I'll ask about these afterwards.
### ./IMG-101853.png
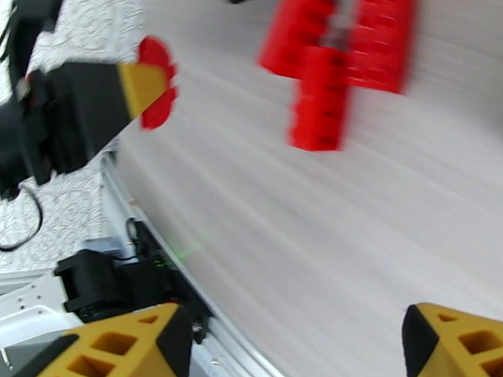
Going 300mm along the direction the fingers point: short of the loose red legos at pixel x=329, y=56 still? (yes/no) No
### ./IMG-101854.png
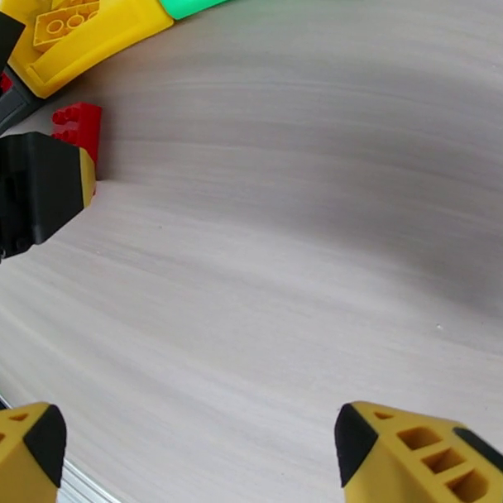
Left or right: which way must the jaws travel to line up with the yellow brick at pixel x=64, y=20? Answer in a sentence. From the hand's current position, the yellow brick at pixel x=64, y=20 is to the left.
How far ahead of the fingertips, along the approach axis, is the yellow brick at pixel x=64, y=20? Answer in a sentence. Projected onto the approach axis, the distance from the fingertips to the yellow brick at pixel x=64, y=20 comes to 194mm.
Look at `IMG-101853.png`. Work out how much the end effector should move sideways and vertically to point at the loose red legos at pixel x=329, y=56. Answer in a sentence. The sideways and vertical offset from the gripper's axis to the loose red legos at pixel x=329, y=56 is 13mm to the right and 50mm up.
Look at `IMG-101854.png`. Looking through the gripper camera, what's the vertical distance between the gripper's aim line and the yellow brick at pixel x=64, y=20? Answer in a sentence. In the end effector frame, the vertical misalignment between the approach axis and the yellow brick at pixel x=64, y=20 is 150mm up.
